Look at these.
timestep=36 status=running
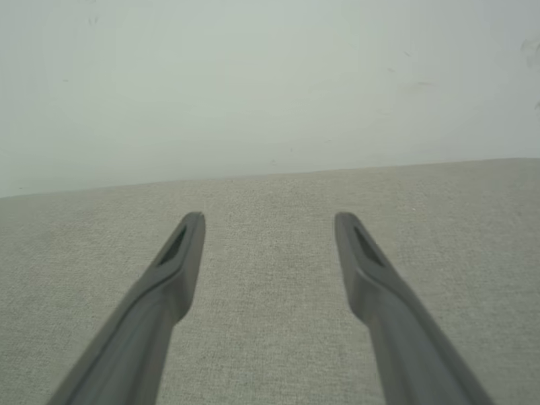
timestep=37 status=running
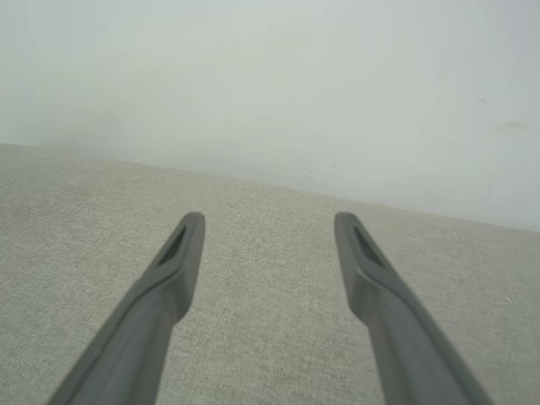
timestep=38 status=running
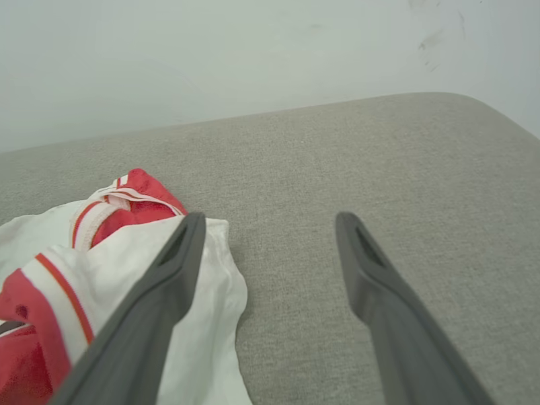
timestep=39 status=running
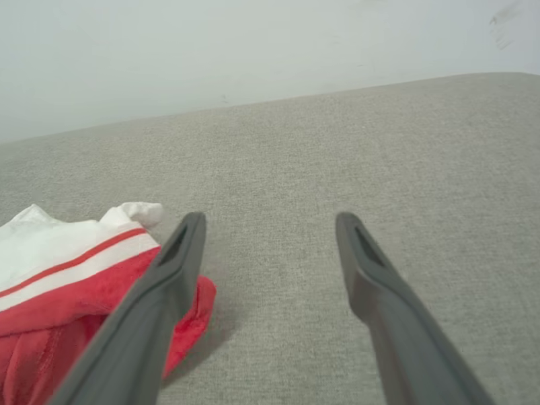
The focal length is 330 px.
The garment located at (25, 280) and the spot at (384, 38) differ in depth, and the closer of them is the garment located at (25, 280).
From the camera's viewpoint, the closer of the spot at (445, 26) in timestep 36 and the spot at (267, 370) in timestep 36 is the spot at (267, 370) in timestep 36.
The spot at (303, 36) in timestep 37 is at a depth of 451 millimeters.
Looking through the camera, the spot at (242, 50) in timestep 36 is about 551 millimeters away.
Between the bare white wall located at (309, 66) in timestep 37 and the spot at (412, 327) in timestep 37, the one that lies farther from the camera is the bare white wall located at (309, 66) in timestep 37.
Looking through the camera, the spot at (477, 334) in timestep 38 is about 190 millimeters away.
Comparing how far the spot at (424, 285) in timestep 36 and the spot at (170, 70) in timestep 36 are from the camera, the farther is the spot at (170, 70) in timestep 36.
